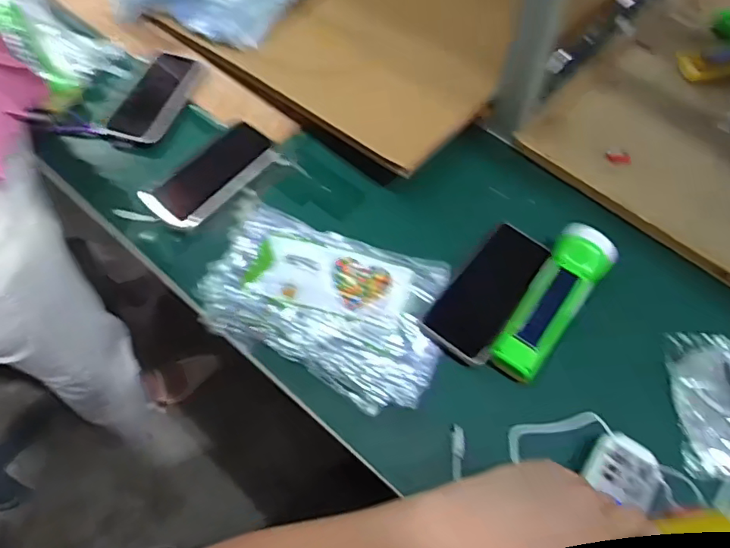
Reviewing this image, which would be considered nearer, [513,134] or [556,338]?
[556,338]

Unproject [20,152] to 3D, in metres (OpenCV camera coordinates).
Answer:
(-0.375, -0.132, 0.626)

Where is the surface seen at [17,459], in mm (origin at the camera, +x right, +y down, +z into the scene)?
(-742, 397, 1229)

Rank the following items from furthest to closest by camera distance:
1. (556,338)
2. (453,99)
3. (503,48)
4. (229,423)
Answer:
(229,423), (453,99), (503,48), (556,338)

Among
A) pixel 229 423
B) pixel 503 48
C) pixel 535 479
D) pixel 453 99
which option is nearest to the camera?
pixel 535 479

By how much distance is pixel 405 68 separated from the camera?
675 mm

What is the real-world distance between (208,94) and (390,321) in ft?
1.27

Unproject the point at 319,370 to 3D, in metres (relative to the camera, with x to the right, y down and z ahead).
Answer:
(-0.044, 0.093, 0.539)

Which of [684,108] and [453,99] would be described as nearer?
[453,99]

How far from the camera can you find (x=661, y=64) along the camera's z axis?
0.74 meters

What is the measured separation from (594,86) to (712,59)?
0.791 ft

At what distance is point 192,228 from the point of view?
2.076 ft

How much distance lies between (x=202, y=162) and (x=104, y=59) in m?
0.18

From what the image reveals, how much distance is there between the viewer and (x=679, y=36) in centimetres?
85.2

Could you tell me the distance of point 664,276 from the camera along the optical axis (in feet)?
1.82

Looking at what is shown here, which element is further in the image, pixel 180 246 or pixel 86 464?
pixel 86 464

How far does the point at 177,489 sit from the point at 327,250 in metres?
0.86

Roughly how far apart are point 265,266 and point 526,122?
0.35 metres

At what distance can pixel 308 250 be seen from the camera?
1.941 feet

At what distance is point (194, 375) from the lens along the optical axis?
1.33 meters

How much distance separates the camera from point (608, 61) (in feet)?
2.40

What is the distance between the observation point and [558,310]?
1.750 feet

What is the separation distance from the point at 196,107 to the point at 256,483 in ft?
2.56
